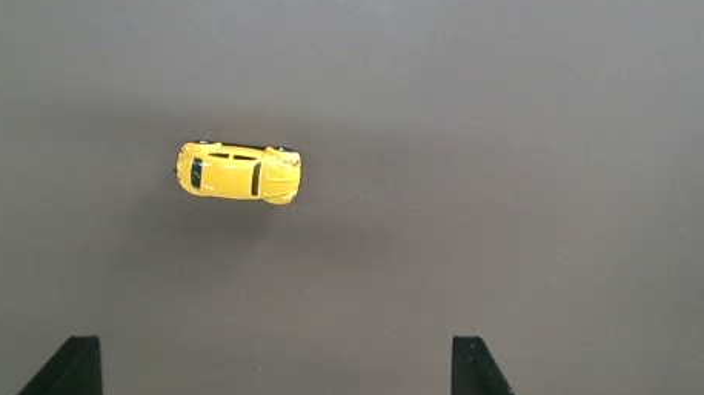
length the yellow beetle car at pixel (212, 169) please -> 0.104 m.
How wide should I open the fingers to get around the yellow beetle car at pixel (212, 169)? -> 0.046 m.
